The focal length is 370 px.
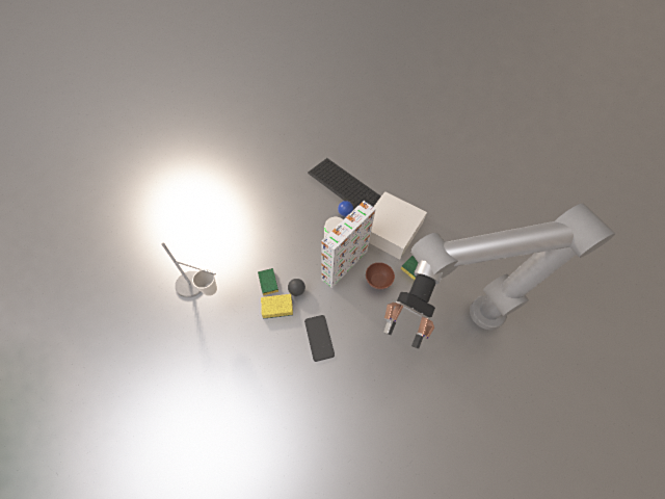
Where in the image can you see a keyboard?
(343,184)

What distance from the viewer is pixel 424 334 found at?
1.045 metres

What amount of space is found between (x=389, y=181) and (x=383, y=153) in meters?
0.181

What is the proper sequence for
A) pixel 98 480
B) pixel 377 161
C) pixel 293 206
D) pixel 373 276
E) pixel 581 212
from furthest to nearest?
pixel 377 161 → pixel 293 206 → pixel 373 276 → pixel 98 480 → pixel 581 212

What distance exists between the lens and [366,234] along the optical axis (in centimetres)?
136.6

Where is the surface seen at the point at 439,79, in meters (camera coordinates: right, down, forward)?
(0.615, -0.981, 2.140)

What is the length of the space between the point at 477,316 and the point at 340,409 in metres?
0.591

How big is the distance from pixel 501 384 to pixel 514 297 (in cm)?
31.2

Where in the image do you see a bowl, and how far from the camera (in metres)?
[379,276], 1.461 metres

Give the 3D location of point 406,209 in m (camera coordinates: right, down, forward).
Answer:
(0.308, -0.166, 1.534)

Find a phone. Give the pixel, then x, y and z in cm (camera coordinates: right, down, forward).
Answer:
(319, 338), at (-4.6, 31.6, 131.9)

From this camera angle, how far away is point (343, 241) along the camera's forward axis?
47.65 inches

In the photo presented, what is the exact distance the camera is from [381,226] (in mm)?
1487

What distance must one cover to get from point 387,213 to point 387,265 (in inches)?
8.82

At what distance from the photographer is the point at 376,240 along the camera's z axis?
1.498 metres

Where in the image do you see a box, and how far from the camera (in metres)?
[395, 225], 1.491 metres

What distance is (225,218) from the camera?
1.588 m

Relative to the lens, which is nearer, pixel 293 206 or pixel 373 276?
pixel 373 276

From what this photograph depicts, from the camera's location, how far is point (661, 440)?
3.892ft

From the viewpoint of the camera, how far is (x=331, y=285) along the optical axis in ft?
4.626

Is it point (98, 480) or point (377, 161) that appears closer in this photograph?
point (98, 480)
